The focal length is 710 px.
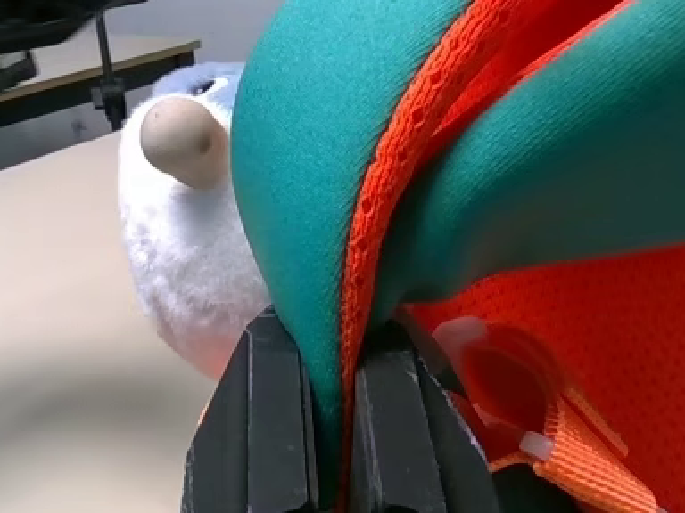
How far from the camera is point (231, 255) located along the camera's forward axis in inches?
5.85

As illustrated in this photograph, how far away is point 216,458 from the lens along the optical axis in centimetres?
8.3

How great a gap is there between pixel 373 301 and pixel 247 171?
27 mm

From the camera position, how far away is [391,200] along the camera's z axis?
9.2 cm

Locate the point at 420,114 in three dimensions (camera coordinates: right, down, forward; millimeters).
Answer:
(9, -18, 90)

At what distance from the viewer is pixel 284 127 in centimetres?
9.7

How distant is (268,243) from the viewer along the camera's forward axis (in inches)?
4.11

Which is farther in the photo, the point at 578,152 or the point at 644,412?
the point at 644,412

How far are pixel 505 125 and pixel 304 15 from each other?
3.3 cm

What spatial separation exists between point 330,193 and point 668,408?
0.13m

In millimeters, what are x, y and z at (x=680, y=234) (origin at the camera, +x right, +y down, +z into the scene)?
(51, -3, 113)

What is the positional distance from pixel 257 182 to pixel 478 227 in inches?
1.27

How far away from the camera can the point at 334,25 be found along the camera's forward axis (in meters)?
0.10

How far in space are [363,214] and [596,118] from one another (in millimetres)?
32

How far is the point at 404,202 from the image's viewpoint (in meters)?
0.10

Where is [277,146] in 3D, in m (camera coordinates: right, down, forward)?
(-0.009, -0.015, 0.098)

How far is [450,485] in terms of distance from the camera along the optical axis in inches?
3.27

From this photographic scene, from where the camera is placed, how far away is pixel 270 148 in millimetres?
99

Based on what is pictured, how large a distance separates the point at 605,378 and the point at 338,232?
0.12 meters

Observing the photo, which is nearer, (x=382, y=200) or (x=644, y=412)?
(x=382, y=200)
